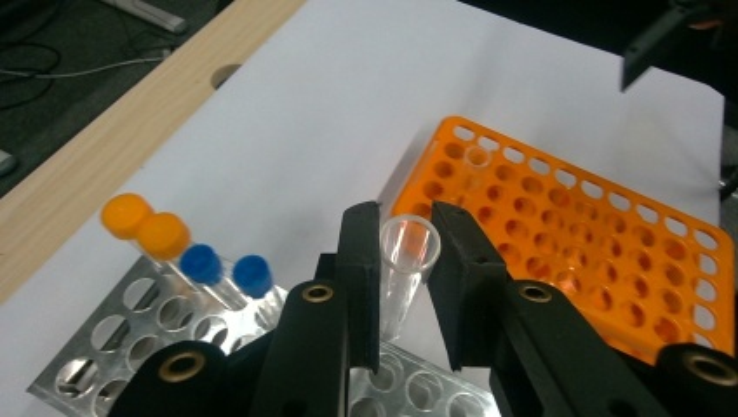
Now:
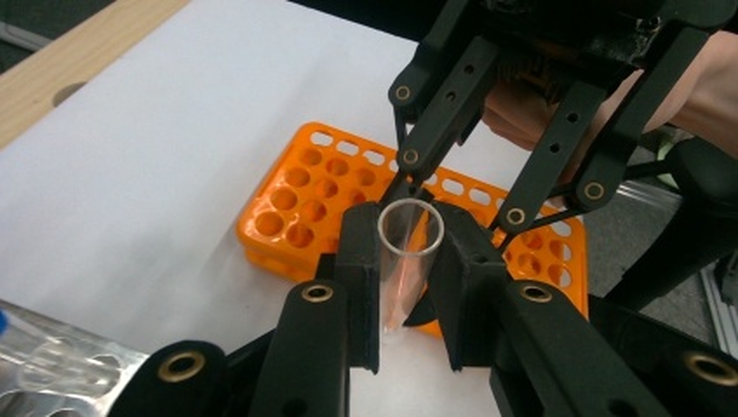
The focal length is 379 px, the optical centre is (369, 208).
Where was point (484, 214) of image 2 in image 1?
[623, 220]
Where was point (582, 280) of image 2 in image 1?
[729, 297]
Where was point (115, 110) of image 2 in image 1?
[266, 92]
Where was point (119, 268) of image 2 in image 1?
[281, 238]
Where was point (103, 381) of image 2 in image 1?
hidden
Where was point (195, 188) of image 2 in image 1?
[339, 170]
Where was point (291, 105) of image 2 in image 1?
[420, 94]
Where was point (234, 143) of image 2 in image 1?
[370, 129]
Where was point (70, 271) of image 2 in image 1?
[243, 237]
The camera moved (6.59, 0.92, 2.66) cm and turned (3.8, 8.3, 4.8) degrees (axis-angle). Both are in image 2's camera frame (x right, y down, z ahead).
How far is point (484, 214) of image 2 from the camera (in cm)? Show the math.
Same point in image 1: (623, 220)
Lens distortion: small
Without the rotation = (623, 220) rotated by (-3.8, -8.3, -4.8) degrees = (552, 226)
Parallax in x = 552 - 484 = 68 px
Pixels from centre = 552 - 369 = 183 px
Depth = (focal length * move right - pixels from centre * move ahead) / parallax = (379 * 6.59 - 183 * 2.66) / 68 = (2497.61 - 486.78) / 68 = 2010.83 / 68 = 29.6 cm
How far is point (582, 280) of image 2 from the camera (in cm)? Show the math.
Same point in image 1: (729, 297)
Lens distortion: small
Without the rotation = (729, 297) rotated by (-3.8, -8.3, -4.8) degrees = (647, 287)
Parallax in x = 647 - 582 = 65 px
Pixels from centre = 647 - 369 = 278 px
Depth = (focal length * move right - pixels from centre * move ahead) / parallax = (379 * 6.59 - 278 * 2.66) / 65 = (2497.61 - 739.48) / 65 = 1758.13 / 65 = 27.0 cm
